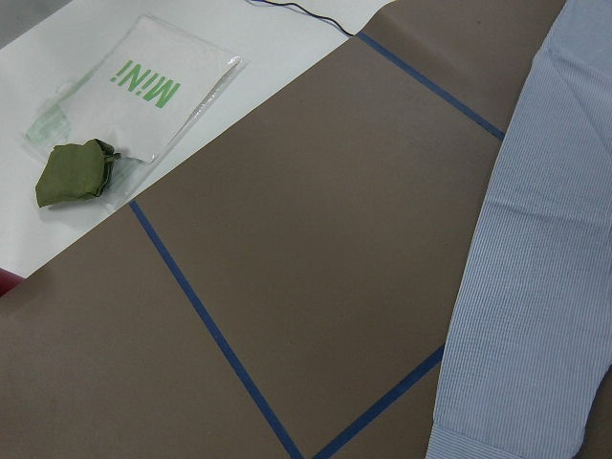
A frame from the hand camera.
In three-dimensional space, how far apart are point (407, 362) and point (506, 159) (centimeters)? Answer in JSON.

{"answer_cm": 25.8}

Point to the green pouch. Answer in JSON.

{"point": [77, 172]}

